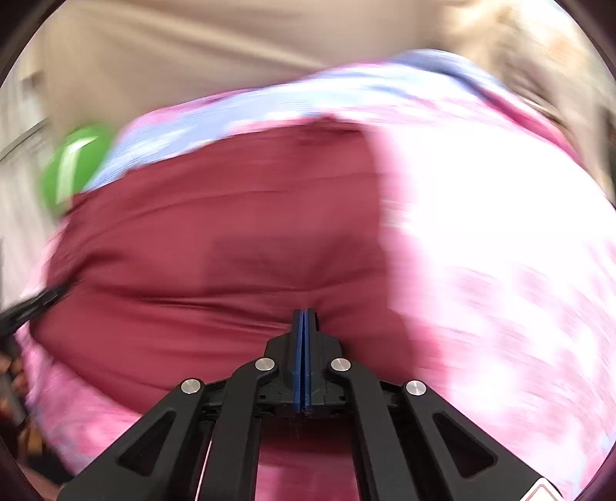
Q1. Tell which is farther away: the spot at pixel (360, 384) or the spot at pixel (300, 108). Answer in JSON.
A1. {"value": "spot at pixel (300, 108)"}

Q2. Tell which is farther away: the spot at pixel (387, 105) or the spot at pixel (481, 139). Answer in JSON.
A2. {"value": "spot at pixel (387, 105)"}

Q3. Tell which is farther away: the spot at pixel (193, 78) or the spot at pixel (297, 112). Answer in JSON.
A3. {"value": "spot at pixel (193, 78)"}

Q4. From where this photo was taken, how far away is the spot at pixel (439, 92)? I need it in m. Answer in JSON.
A4. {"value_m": 0.361}

Q5. Using depth, how far is the spot at pixel (439, 92) from the spot at pixel (193, 78)? I need it in m. Answer in JSON.
A5. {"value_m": 0.658}

